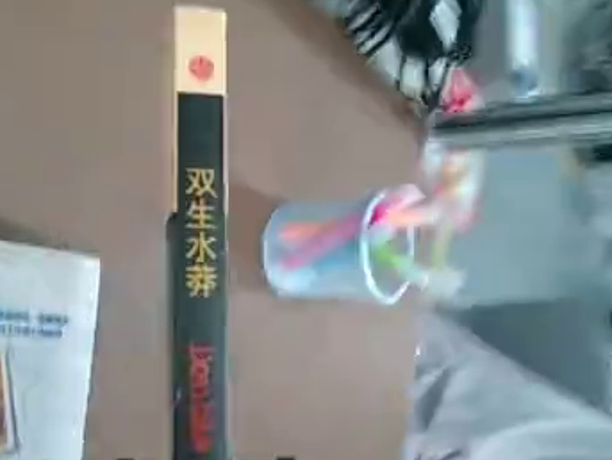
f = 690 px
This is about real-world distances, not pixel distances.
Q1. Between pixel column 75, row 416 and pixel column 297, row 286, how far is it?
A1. A string stretched from pixel column 297, row 286 to pixel column 75, row 416 would measure 26.3 cm.

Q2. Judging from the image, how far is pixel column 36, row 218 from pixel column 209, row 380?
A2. As the crow flies, pixel column 36, row 218 to pixel column 209, row 380 is 30.3 cm.

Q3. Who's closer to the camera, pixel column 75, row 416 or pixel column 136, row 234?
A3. Comparing how far pixel column 75, row 416 and pixel column 136, row 234 are from the camera, the nearer is pixel column 75, row 416.

